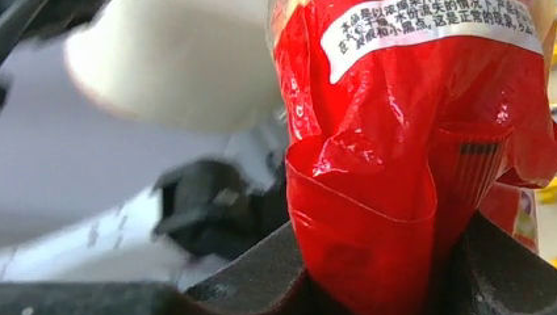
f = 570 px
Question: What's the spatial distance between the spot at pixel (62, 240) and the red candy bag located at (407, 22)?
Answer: Roughly 539 millimetres

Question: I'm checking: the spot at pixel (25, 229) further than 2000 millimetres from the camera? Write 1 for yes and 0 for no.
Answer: 0

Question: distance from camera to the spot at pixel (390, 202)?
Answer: Roughly 81 millimetres

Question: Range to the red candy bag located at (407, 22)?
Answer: Roughly 88 millimetres

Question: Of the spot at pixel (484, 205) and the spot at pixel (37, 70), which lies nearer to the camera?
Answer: The spot at pixel (484, 205)

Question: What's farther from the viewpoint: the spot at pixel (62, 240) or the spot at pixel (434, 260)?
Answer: The spot at pixel (62, 240)

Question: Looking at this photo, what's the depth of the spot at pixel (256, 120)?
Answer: Roughly 657 millimetres

